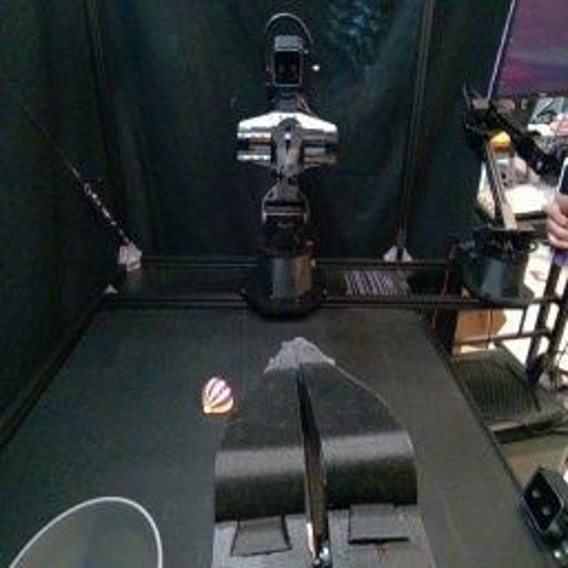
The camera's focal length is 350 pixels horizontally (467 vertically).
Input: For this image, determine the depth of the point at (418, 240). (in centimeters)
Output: Somewhere near 108.5 centimeters.
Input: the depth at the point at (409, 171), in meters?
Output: It's roughly 1.003 meters from the lens.
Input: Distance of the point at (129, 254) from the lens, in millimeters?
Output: 1034 millimeters, roughly.
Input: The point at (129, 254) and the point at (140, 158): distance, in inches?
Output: It's about 8.4 inches.
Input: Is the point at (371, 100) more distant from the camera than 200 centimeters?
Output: no
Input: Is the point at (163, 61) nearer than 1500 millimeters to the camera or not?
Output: yes
